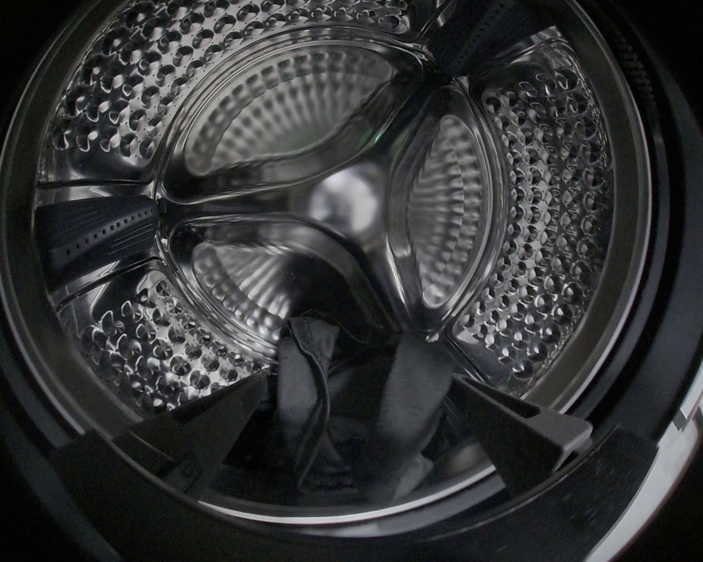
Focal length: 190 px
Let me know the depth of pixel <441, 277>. 282 mm
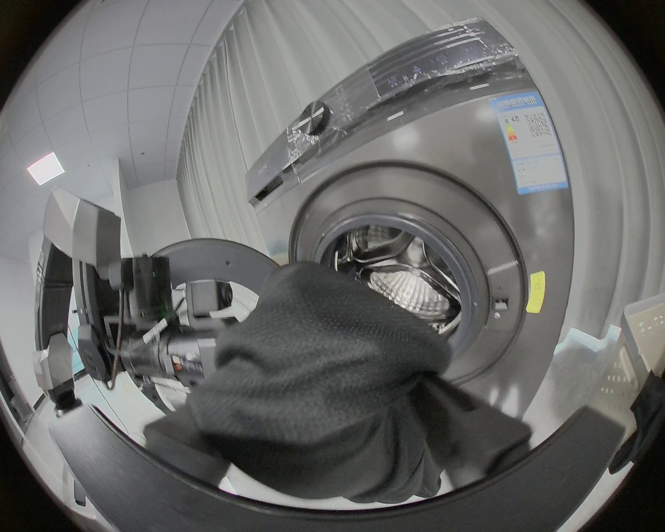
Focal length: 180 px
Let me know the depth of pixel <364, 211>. 275 mm
